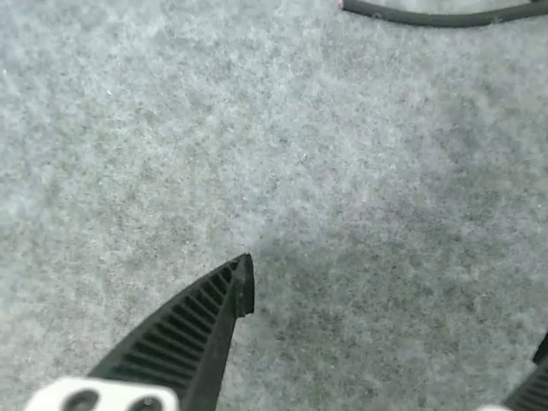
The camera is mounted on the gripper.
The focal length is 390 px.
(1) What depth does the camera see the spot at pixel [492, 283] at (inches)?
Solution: 5.4 in.
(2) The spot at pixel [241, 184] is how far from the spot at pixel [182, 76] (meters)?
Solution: 0.045 m.
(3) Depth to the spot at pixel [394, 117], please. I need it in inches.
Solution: 5.6 in.
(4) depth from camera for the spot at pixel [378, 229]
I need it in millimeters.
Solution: 138 mm.
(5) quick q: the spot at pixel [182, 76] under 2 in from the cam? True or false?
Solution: False.
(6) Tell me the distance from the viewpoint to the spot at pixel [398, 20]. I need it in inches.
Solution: 5.7 in.
